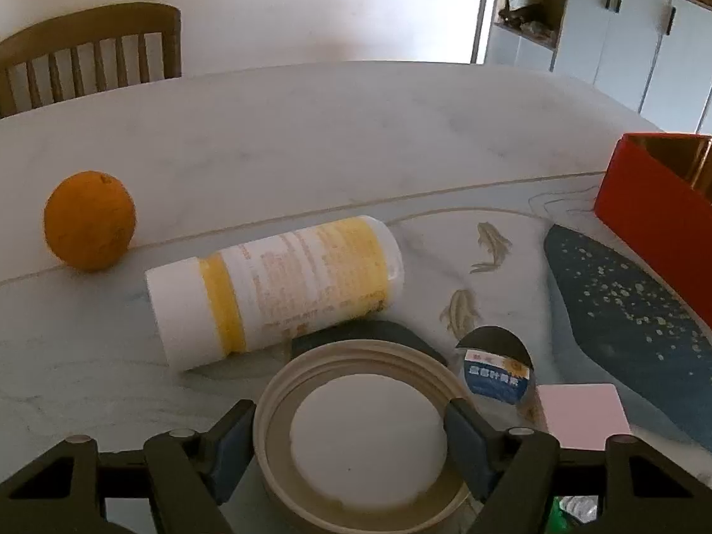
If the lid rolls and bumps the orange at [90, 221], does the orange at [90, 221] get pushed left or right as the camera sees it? left
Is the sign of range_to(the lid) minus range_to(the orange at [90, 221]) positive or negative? negative
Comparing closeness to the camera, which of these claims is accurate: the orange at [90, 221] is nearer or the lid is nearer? the lid is nearer
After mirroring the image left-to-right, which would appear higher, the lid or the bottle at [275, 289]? the bottle
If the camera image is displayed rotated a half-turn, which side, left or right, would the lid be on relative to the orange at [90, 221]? left
